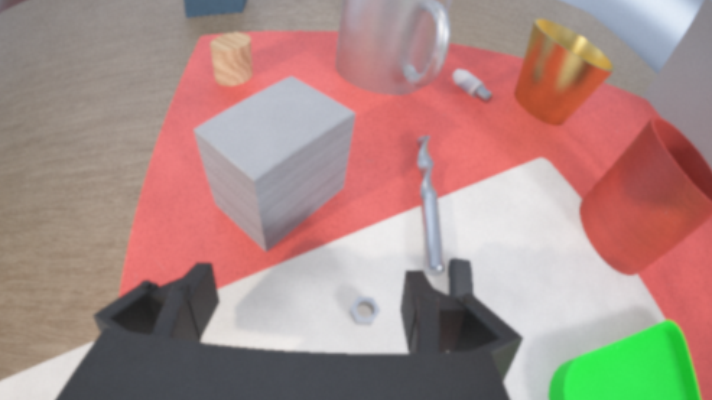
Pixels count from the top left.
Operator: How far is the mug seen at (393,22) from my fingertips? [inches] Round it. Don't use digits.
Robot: eight inches
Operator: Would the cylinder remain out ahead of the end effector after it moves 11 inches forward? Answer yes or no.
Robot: no
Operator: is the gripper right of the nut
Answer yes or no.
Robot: no
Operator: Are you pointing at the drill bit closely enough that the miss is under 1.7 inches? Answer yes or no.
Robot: no
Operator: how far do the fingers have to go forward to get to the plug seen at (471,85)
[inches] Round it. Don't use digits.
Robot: eight inches
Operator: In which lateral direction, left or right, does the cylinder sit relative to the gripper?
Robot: left
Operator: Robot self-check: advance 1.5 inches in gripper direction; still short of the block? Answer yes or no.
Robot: no
